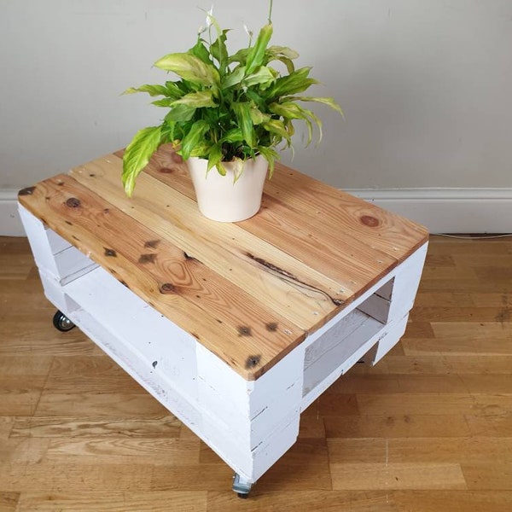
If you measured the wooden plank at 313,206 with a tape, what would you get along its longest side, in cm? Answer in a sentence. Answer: Measured along its longest side, the wooden plank at 313,206 is about 76.0 cm.
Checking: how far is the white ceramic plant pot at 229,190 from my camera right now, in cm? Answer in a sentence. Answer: In camera coordinates, the white ceramic plant pot at 229,190 has a depth of 190.4 cm.
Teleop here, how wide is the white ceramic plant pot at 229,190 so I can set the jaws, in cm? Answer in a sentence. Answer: The span of the white ceramic plant pot at 229,190 from edge to edge is 15.3 cm.
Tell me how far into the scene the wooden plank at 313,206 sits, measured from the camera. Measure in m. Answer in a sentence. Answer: The wooden plank at 313,206 is at a depth of 2.040 m.
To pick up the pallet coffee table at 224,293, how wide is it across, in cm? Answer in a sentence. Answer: The true width of the pallet coffee table at 224,293 is 85.8 cm.
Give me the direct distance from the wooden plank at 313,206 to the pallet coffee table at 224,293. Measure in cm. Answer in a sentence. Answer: The vector from the wooden plank at 313,206 to the pallet coffee table at 224,293 has a length of 37.3 cm.
